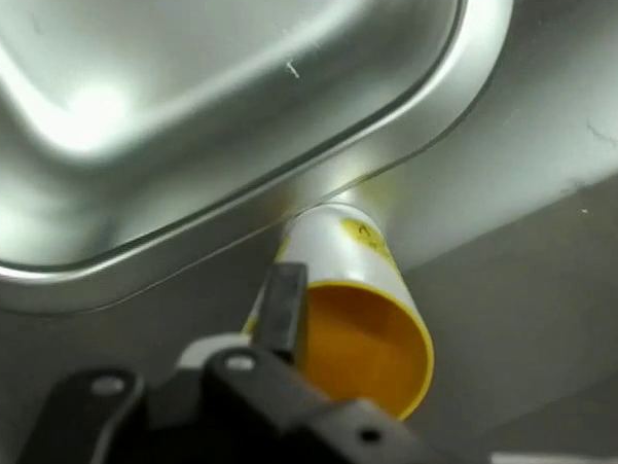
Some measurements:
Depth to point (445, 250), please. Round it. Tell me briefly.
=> Looks like 0.47 m.
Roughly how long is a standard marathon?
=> A standard marathon is about 42.2 kilometres long.
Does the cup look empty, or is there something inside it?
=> The cup looks empty.
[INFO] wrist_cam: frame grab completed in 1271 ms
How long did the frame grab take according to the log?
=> The frame grab took 1271 ms.
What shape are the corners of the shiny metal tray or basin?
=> The corner in view is smoothly rounded.
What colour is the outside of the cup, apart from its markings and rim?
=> White
